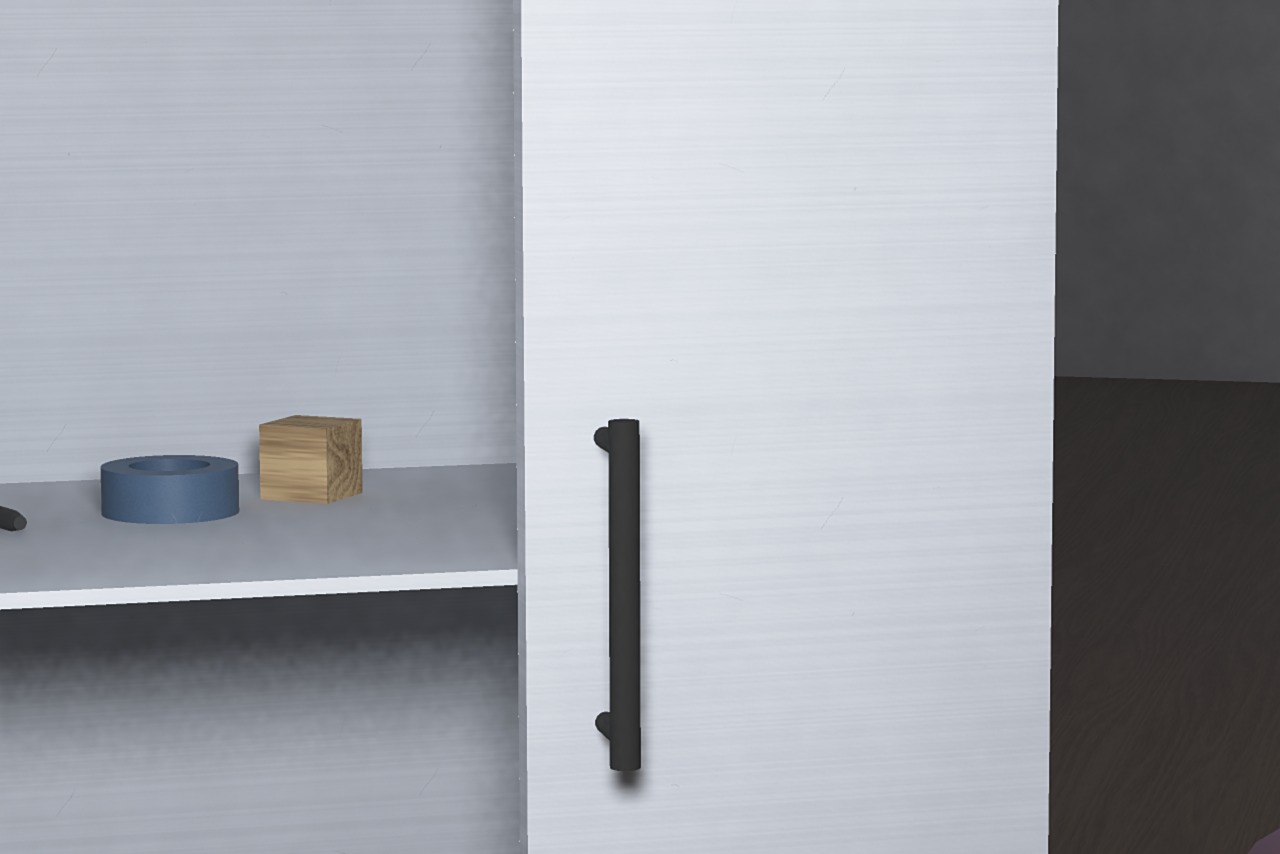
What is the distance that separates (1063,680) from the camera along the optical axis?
263.5 cm

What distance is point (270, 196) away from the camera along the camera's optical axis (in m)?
1.579

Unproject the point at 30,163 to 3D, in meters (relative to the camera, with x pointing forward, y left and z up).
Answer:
(1.553, 0.250, 0.108)

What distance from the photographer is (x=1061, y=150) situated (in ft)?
13.933

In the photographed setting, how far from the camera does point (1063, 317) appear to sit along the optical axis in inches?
168.19

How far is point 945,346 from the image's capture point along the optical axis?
1.377m

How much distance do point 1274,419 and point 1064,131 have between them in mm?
487

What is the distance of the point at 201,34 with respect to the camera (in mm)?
1563

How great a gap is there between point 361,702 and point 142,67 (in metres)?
0.285

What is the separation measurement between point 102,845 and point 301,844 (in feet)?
0.278

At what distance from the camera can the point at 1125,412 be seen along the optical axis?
3.984 m

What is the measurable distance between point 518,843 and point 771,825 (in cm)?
27.8

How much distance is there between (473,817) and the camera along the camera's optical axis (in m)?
1.636

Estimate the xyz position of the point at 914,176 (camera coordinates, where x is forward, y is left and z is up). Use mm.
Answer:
(1365, -99, 90)

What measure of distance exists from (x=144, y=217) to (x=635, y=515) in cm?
34.0

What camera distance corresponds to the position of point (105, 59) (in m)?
1.555

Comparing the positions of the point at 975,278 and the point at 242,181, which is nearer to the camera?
the point at 975,278

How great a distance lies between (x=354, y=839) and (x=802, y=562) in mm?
334

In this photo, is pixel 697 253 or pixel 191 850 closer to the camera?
pixel 697 253

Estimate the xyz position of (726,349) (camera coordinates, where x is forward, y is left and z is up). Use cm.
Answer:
(135.7, -3.1, 2.8)
